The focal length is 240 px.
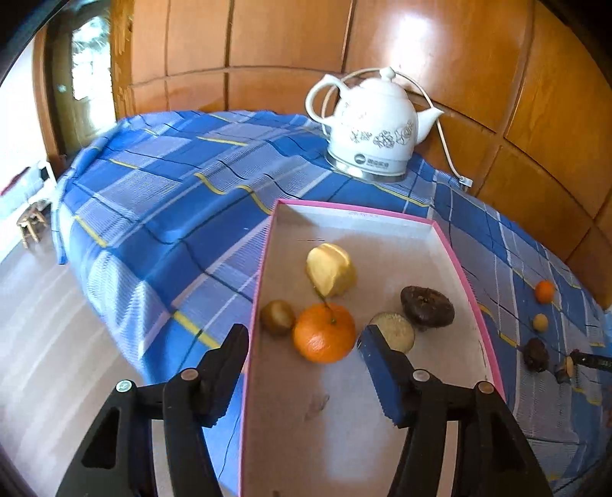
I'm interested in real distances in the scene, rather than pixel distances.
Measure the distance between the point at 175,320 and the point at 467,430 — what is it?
0.640 feet

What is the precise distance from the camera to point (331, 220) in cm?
25.0

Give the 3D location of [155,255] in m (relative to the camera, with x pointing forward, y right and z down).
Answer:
(0.205, -0.150, -0.011)

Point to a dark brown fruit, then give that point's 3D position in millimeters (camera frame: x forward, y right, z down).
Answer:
[427, 308], at (161, 94, 32)

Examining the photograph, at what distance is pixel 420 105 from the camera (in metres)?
0.379

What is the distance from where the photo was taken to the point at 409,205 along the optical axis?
31.7 cm

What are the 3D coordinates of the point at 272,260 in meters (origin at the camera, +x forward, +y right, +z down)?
(0.201, -0.027, -0.006)

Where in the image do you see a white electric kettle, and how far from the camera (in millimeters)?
[373, 130], 297 millimeters

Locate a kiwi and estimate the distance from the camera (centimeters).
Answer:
(277, 317), 15.4 centimeters

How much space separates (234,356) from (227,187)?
25.8 centimetres

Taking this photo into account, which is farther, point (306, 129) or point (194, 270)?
point (306, 129)

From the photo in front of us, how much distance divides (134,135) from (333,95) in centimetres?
55.2

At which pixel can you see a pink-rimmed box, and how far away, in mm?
(264, 268), 178 mm

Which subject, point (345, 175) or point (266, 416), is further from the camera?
point (345, 175)

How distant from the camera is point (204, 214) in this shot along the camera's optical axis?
0.717 feet

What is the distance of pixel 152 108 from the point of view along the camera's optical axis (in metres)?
0.737

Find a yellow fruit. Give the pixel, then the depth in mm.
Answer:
(331, 270), 181 mm

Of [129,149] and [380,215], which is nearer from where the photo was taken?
[380,215]

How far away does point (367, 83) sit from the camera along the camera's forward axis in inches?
11.06

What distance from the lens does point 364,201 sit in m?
0.306

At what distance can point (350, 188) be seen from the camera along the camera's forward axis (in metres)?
0.324

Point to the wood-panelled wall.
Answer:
(497, 77)

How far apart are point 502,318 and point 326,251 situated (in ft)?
0.757
